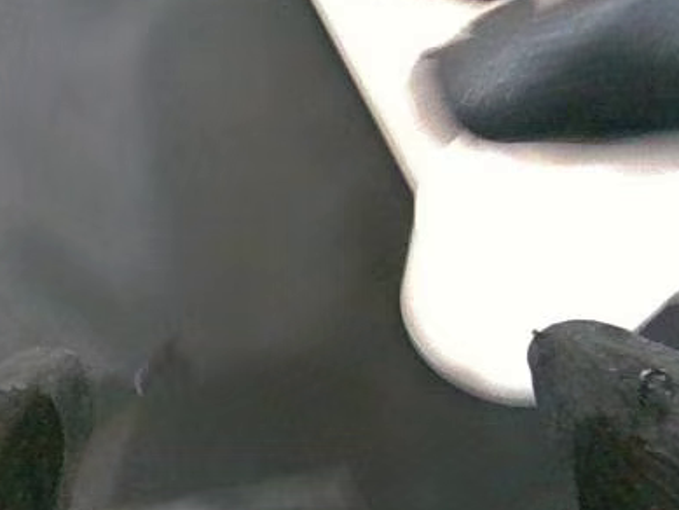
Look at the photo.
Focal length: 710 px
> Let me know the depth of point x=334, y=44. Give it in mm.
243mm.
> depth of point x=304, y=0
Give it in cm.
Its depth is about 25.8cm.
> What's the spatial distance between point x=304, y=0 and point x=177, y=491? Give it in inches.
It comes to 7.1in.
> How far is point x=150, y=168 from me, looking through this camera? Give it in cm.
The camera is 20.5cm from point x=150, y=168.
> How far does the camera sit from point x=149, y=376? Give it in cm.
The camera is 16.5cm from point x=149, y=376.
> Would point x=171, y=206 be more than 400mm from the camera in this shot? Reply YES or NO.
NO
